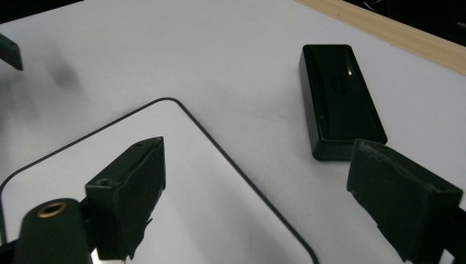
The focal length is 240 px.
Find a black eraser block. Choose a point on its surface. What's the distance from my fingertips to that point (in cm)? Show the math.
Where the fingertips would meet: pixel (251, 145), depth ≈ 11.2 cm
Black eraser block: pixel (342, 117), depth ≈ 18.4 cm
Forward = object depth − fingertip depth = 18.4 − 11.2 = 7.2 cm
Right of the fingertips ≈ 7.6 cm
Down from the fingertips ≈ -1.8 cm
Distance = √(forward² + right² + down²) = √(7.2² + 7.6² + (-1.8)²) = 10.6 cm
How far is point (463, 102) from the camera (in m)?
0.222
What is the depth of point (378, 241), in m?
0.155
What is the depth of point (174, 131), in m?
0.215
